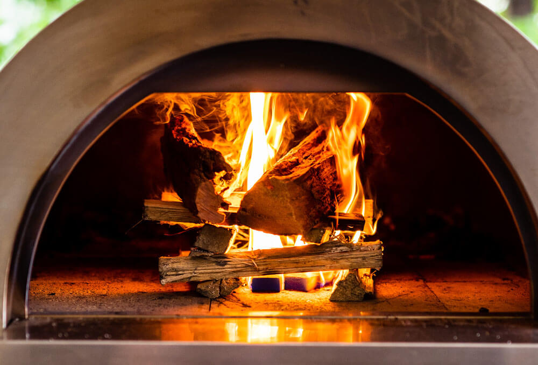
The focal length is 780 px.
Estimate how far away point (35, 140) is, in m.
0.759
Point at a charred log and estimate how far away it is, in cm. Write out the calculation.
Location: (295, 190)
Edges: (255, 229), (331, 152)
Size in the image = √((331 − 255)² + (229 − 152)²) = 108 px
True size ≈ 11.7 cm
Depth = focal length × true size ÷ size in the image = 780 × 11.7 ÷ 108 = 84.5 cm
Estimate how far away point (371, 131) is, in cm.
102.2
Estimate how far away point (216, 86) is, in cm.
78.0
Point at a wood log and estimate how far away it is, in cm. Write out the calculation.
Location: (271, 261)
Edges: (158, 271), (381, 253)
Size in the image = √((381 − 158)² + (271 − 253)²) = 224 px
True size ≈ 24.6 cm
Depth = focal length × true size ÷ size in the image = 780 × 24.6 ÷ 224 = 85.7 cm
